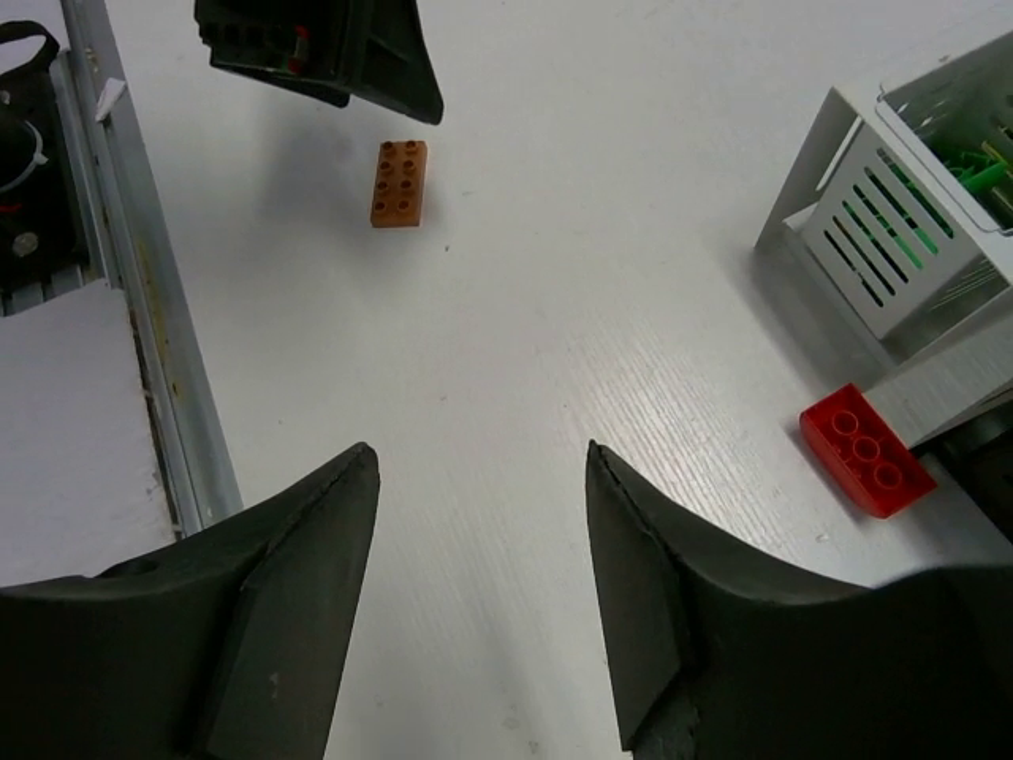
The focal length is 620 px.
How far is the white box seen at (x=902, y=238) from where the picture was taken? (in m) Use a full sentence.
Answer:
The white box seen at (x=902, y=238) is at a depth of 0.275m.
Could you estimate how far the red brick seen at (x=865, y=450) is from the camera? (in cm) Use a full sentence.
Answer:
The depth of the red brick seen at (x=865, y=450) is 31.4cm.
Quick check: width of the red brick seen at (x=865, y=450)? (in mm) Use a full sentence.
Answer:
To fit around the red brick seen at (x=865, y=450), the fingers should spread 37mm.
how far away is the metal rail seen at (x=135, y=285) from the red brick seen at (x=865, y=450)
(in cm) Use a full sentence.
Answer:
Between the red brick seen at (x=865, y=450) and the metal rail seen at (x=135, y=285), the distance is 47.1cm.
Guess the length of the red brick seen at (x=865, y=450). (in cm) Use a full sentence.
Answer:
Taking its longest dimension, the red brick seen at (x=865, y=450) measures about 6.3cm.
